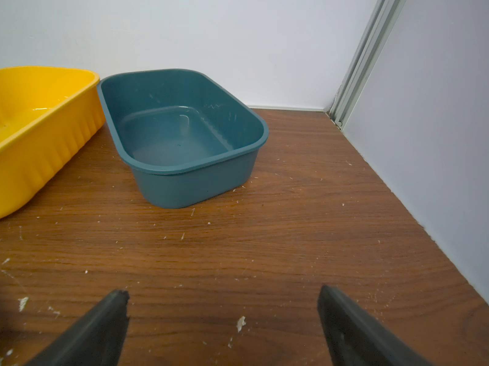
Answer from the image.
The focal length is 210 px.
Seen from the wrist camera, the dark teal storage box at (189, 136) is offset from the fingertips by 45 mm left.
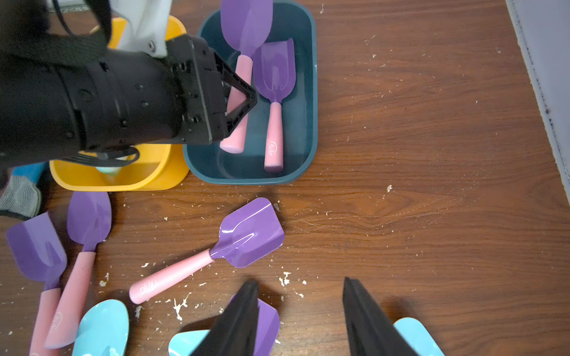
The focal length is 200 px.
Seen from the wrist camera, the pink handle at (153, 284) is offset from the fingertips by 180 mm left.
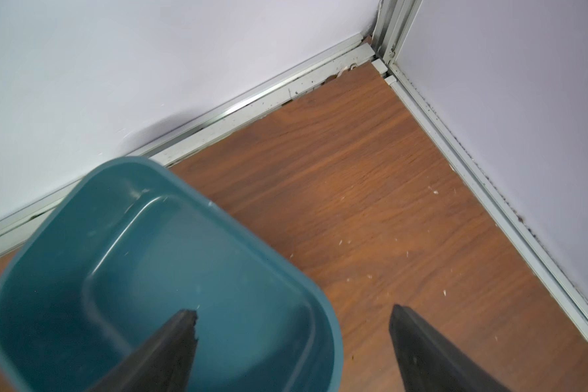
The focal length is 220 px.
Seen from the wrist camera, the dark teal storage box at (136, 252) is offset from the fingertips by 148 mm left.
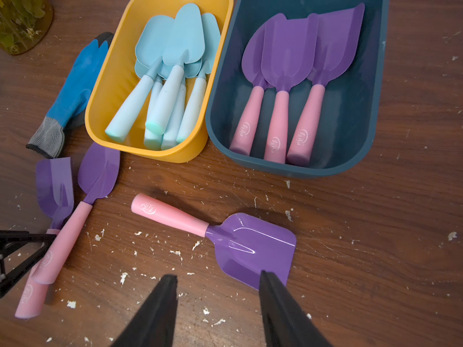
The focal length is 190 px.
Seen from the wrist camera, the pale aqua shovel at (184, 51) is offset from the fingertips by 44 mm left.
